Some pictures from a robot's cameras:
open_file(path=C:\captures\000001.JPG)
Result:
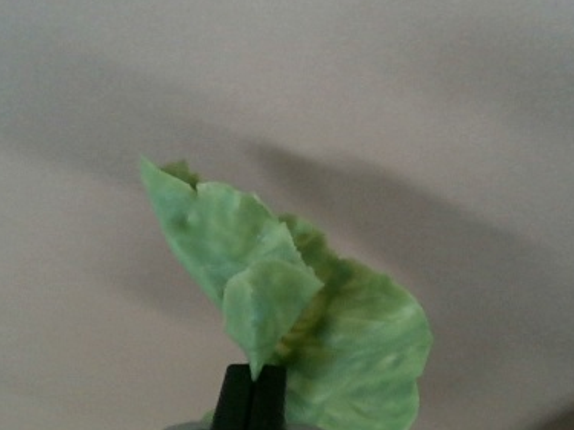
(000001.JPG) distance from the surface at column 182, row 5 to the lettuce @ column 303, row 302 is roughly 15.1 cm
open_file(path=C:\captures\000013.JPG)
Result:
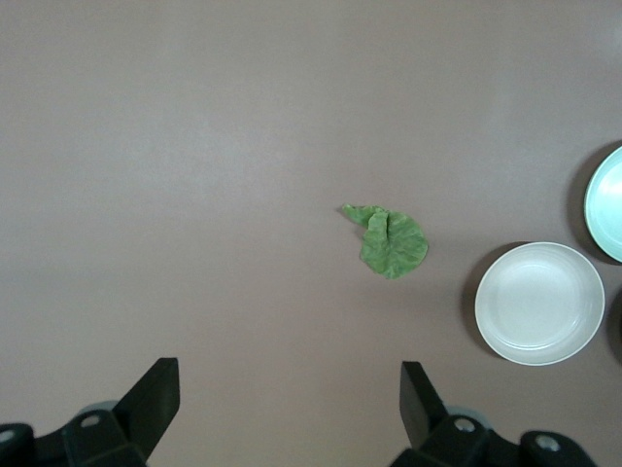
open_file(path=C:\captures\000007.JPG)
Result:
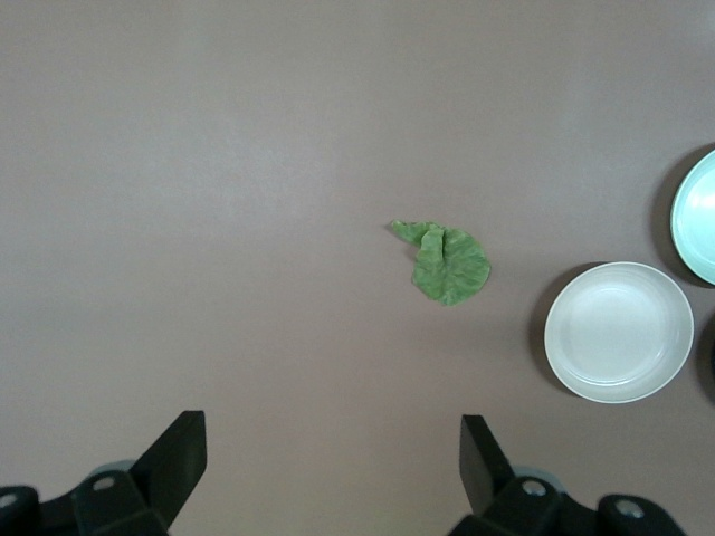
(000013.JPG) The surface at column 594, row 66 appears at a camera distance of 56.6 cm.
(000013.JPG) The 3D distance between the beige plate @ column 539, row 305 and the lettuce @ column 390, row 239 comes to 26.4 cm.
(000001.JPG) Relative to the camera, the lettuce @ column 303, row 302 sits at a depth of 16.2 cm.
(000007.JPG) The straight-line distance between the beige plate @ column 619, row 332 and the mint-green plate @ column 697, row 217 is 18.4 cm.
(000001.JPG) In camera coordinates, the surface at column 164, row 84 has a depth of 26.5 cm.
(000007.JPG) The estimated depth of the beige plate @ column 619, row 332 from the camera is 60.1 cm.
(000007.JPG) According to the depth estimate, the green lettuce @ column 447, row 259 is 59.8 cm from the camera.
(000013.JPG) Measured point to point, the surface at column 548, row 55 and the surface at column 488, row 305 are 39.2 cm apart.
